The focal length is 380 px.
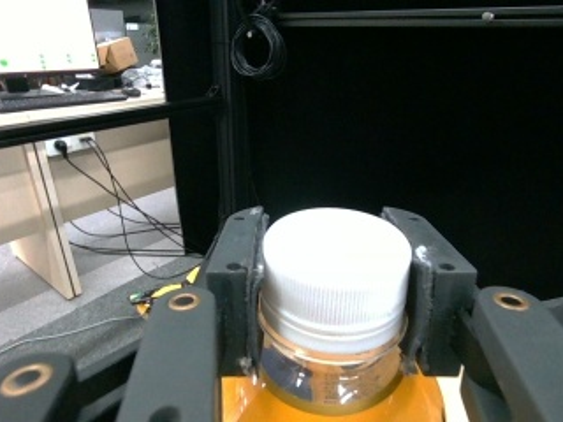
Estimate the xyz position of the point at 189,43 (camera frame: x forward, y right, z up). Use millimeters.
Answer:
(1155, -277, 505)

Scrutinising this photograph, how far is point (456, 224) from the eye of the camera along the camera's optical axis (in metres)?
1.007

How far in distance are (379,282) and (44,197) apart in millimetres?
1514

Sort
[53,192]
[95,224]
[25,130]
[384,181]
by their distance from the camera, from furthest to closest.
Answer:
[95,224] > [53,192] > [384,181] > [25,130]

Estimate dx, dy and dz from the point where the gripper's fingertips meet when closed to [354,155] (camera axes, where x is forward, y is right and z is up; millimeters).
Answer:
(1008, 202, 171)

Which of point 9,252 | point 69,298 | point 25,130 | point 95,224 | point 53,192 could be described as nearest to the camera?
point 25,130

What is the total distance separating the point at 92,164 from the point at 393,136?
105.8 centimetres

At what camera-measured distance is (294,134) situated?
4.015ft

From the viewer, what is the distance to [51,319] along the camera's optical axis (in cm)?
142.8

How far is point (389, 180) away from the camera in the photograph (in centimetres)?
107.9

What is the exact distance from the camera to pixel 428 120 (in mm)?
965

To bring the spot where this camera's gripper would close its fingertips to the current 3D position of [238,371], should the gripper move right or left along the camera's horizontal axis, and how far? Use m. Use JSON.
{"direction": "left", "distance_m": 0.022}

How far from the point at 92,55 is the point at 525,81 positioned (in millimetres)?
1608

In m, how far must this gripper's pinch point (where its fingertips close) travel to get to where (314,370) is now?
0.046

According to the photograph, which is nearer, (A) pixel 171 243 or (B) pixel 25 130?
(B) pixel 25 130

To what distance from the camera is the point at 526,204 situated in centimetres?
88.8

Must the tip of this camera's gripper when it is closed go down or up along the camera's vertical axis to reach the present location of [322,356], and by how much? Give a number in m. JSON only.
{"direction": "down", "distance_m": 0.020}

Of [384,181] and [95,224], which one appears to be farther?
[95,224]

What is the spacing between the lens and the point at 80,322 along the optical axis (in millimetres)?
1413

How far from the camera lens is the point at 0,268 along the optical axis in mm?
1703

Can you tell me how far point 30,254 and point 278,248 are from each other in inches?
73.86

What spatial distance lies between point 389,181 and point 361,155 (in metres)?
0.112

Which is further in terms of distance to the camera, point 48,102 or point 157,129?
point 157,129

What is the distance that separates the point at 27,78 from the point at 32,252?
0.694 m

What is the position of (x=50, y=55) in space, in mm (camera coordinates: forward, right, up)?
(1522, -910, 614)

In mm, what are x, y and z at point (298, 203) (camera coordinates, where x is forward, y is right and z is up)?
(1318, 58, 27)

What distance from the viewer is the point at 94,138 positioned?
54.46 inches
